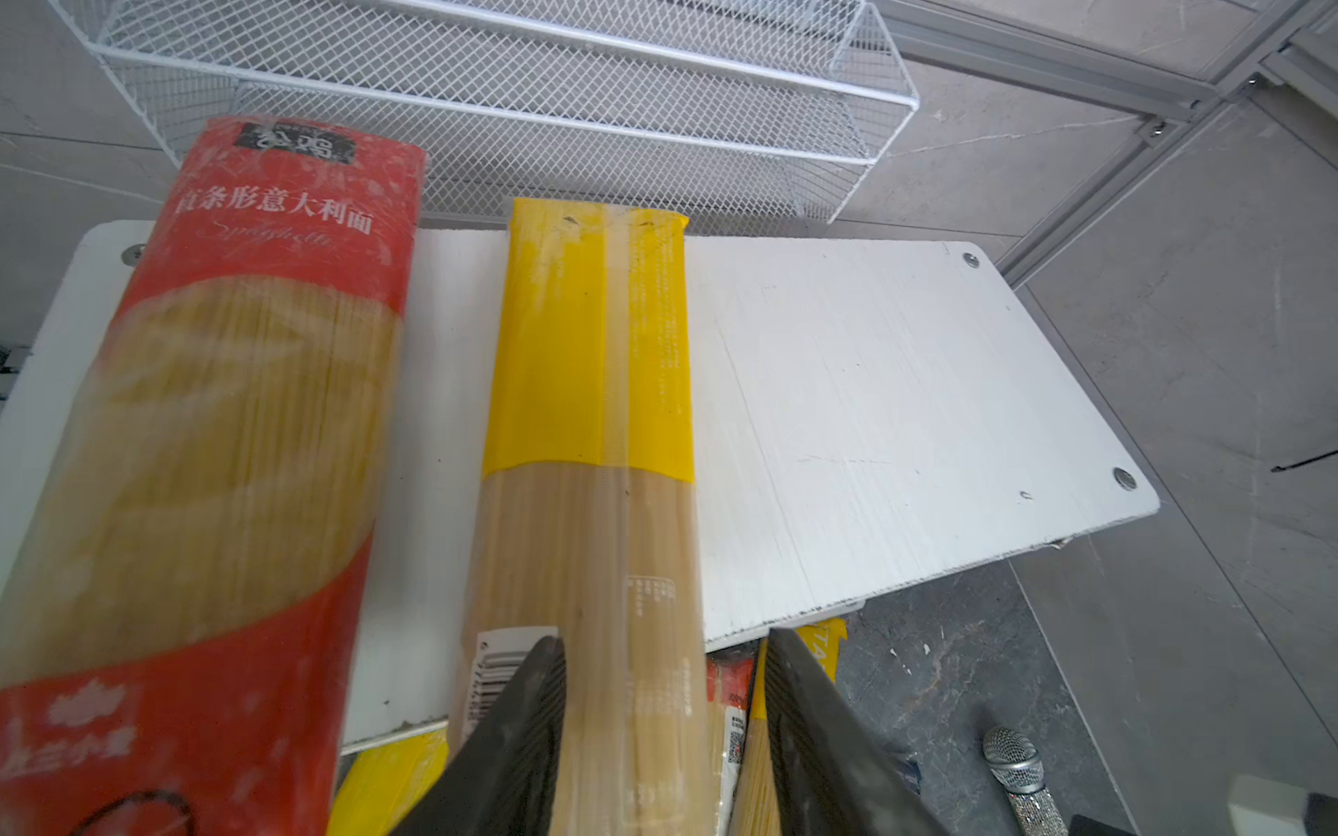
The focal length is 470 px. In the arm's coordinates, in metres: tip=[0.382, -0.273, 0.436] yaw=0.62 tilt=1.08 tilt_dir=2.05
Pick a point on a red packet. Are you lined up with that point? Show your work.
Red packet: at (239, 405)
Where the gripper would land if it went straight down: (631, 684)
Error right in the image ≈ -0.119 m
Error up in the image ≈ 0.067 m
Image right, in the arm's axes = (cos(yaw), sin(yaw)) = (cos(0.62), sin(0.62)) = (0.814, 0.581)
Image up, in the arm's axes = (-sin(yaw), cos(yaw)) = (-0.581, 0.814)
Move = error right · image right + error up · image up = -0.119 · (0.814, 0.581) + 0.067 · (-0.581, 0.814) = (-0.136, -0.015) m
New position = tip + move = (0.382, -0.273) + (-0.136, -0.015) = (0.246, -0.288) m
Length of the move = √((-0.136)² + (-0.015)²) = 0.137 m
Lined up (within 0.02 m)? 0.137 ≥ 0.02, so no
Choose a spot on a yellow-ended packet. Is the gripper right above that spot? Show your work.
Yellow-ended packet: at (586, 448)
Where the gripper would land if it went straight down: (631, 684)
Error right in the image ≈ -0.017 m
Error up in the image ≈ 0.064 m
Image right, in the arm's axes = (cos(yaw), sin(yaw)) = (cos(0.62), sin(0.62)) = (0.814, 0.581)
Image up, in the arm's axes = (-sin(yaw), cos(yaw)) = (-0.581, 0.814)
Move = error right · image right + error up · image up = -0.017 · (0.814, 0.581) + 0.064 · (-0.581, 0.814) = (-0.051, 0.042) m
New position = tip + move = (0.382, -0.273) + (-0.051, 0.042) = (0.331, -0.231) m
Length of the move = √((-0.051)² + 0.042²) = 0.066 m
Lined up (within 0.02 m)? 0.066 ≥ 0.02, so no
